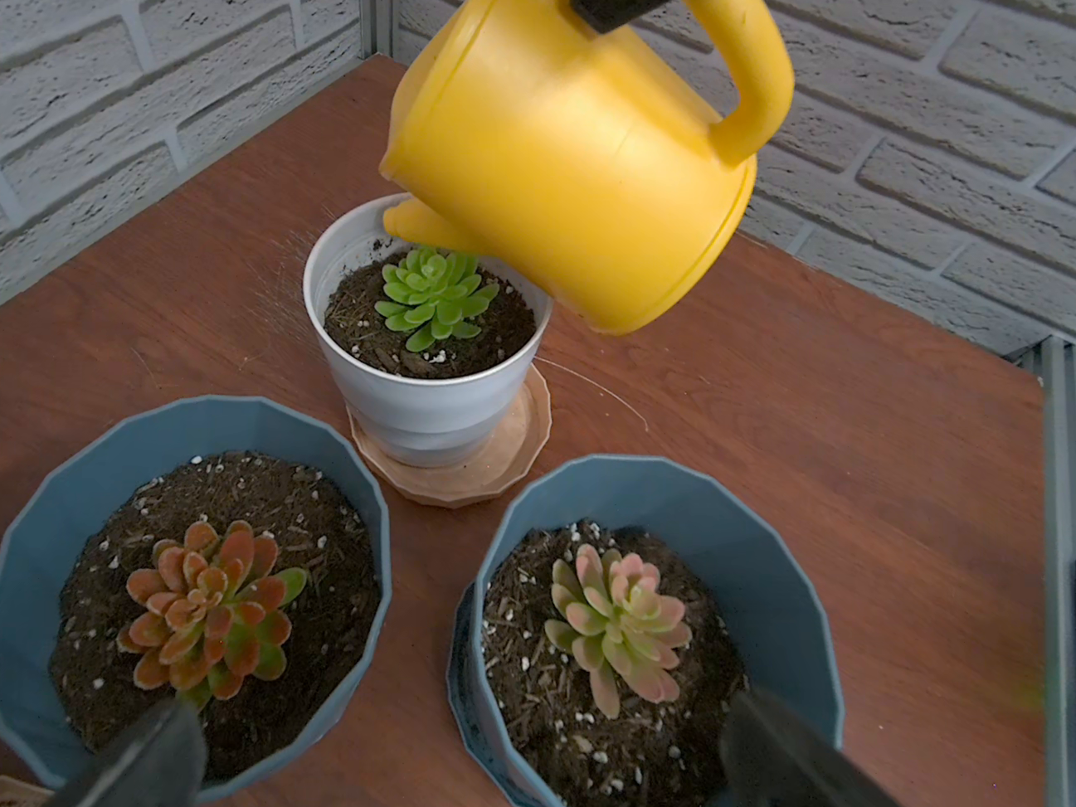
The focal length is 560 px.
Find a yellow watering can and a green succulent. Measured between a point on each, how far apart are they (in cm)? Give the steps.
Yellow watering can: pixel (564, 168), depth ≈ 19.5 cm
Green succulent: pixel (431, 295), depth ≈ 30.9 cm
Gap across the image ≈ 5.8 cm
Depth gap = 30.9 − 19.5 = 11.4 cm
Total distance = √(gap across the image² + depth gap²) = √(5.8² + 11.4²) = 12.8 cm
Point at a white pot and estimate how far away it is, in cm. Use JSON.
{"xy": [425, 392], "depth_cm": 27.1}
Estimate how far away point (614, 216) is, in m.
0.203
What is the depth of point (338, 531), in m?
0.253
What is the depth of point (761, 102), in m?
0.185
